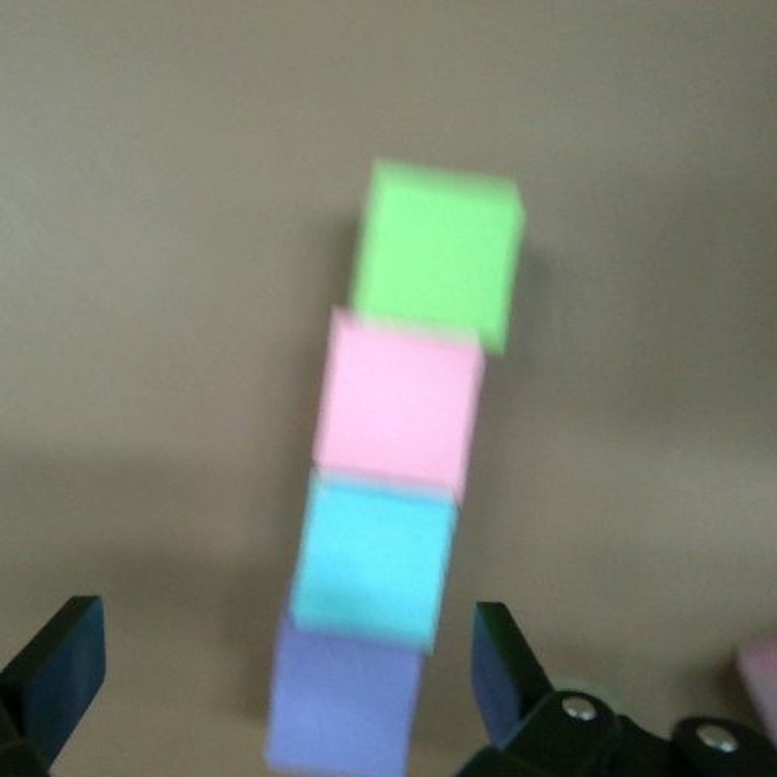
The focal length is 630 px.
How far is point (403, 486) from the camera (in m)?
0.25
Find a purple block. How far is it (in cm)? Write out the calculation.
Pixel: (343, 703)
Edge pixels: (272, 690), (411, 712)
Span in pixels = sqrt((411 - 272)^2 + (712 - 690)^2) = 141 px
True span: about 5.9 cm
Depth = focal length * true span / span in pixels = 630 * 5.9 / 141 = 26.4 cm
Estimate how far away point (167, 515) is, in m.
0.31
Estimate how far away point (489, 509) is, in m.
0.31
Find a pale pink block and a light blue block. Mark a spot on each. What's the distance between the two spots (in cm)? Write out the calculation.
Pale pink block: at (400, 384), depth: about 25.0 cm
Light blue block: at (376, 543), depth: about 25.5 cm
Offset across the image: about 6.5 cm
Depth offset = 25.5 - 25.0 = 0.5 cm
Total distance = sqrt(offset across the image^2 + depth offset^2) = sqrt(6.5^2 + 0.5^2) = 6.5 cm
